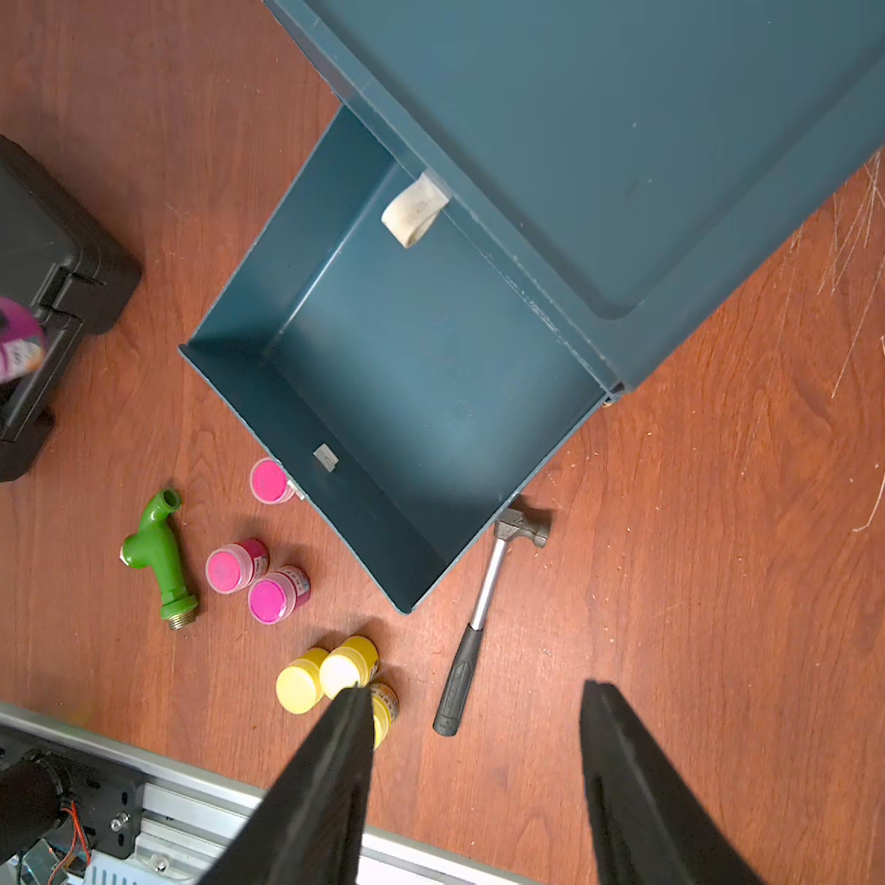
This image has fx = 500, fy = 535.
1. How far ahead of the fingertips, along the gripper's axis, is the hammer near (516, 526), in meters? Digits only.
0.218
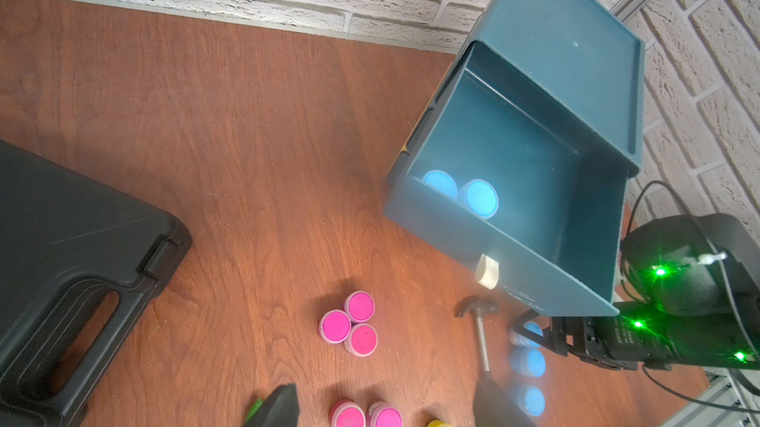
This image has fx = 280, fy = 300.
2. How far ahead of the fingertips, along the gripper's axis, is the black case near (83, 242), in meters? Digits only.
0.141
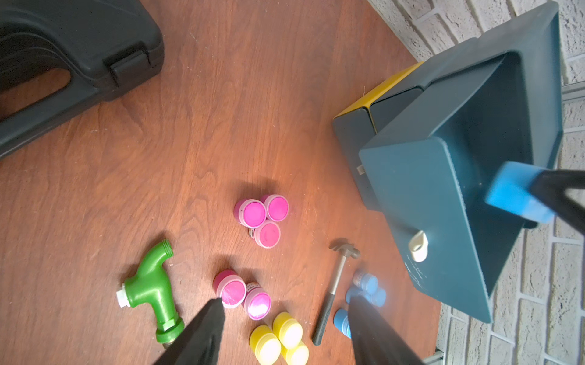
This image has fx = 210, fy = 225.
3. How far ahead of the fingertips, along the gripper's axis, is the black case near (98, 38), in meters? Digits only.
0.120
